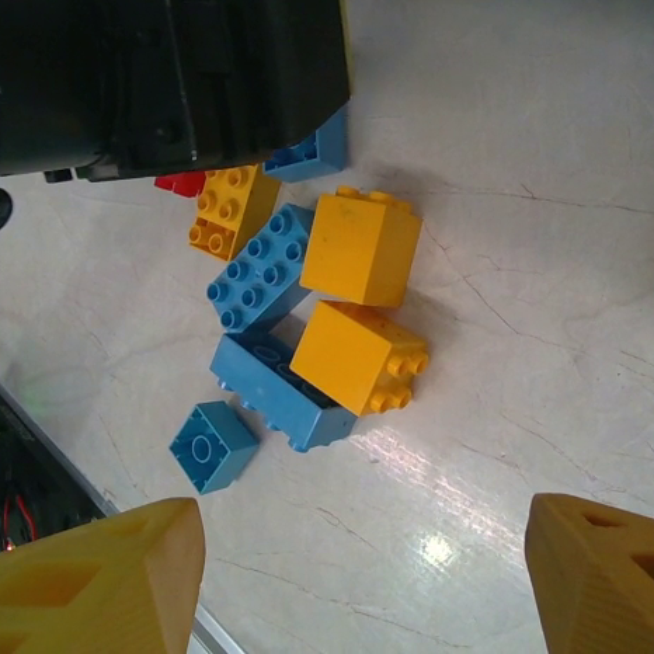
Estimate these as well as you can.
Prompt: Horizontal position check: is the yellow brick at (365,236) right or left of the red lego at (187,184) in the image?
Response: right

Prompt: Judging by the camera view, is the smooth blue brick at (212,446) farther away than 0.08 m from the gripper's fingertips, straight-line? Return a boolean.
Response: true

Prompt: Quick one: down or up in the image to get the gripper clear of the red lego at (187,184)?
Response: down

Prompt: Is the yellow brick at (365,236) down or up from the smooth blue brick at (212,446), going by the image?
Response: up

